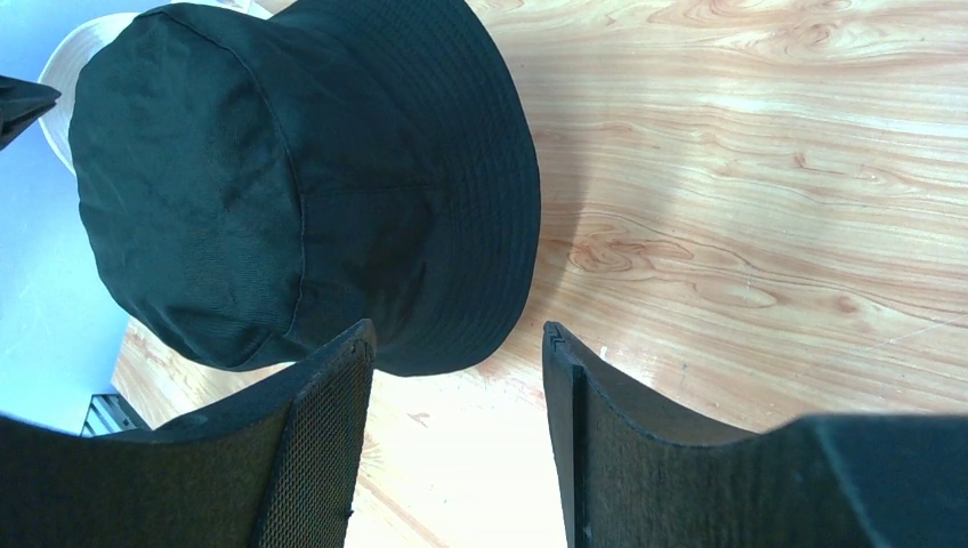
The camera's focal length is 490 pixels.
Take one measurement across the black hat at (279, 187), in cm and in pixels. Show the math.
Real span ~ 22.2 cm
Edge pixels: (79, 187), (538, 187)
Apparent span = 538 - 79 = 459 px
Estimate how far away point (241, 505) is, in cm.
6.5
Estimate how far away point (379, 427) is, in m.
0.417
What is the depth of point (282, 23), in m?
0.250
